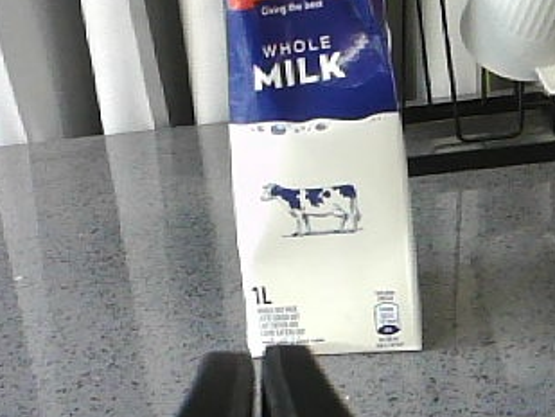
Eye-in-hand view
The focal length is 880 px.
What's the range from the camera to the point at [361, 223]?
Answer:
About 352 millimeters
What's the camera's distance to the point at [428, 135]?
Answer:
About 655 millimeters
distance camera the point at [173, 408]
Answer:
About 359 millimeters
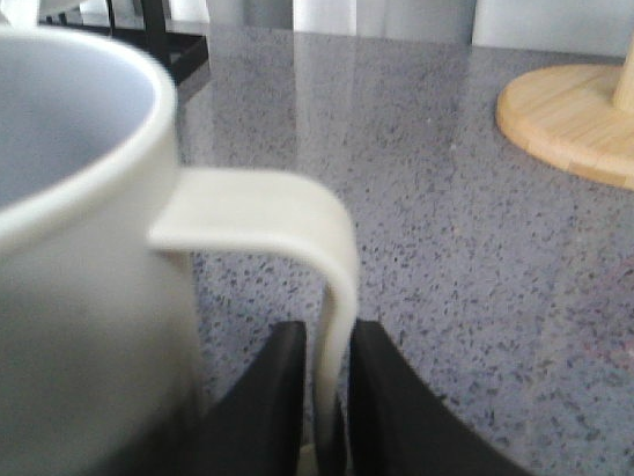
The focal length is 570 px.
What's the range from the camera to the point at [60, 249]?
Answer:
About 62 millimeters
What's the camera's distance to the point at [558, 297]?
Answer:
About 191 millimeters
distance camera the point at [555, 102]
Answer:
About 293 millimeters
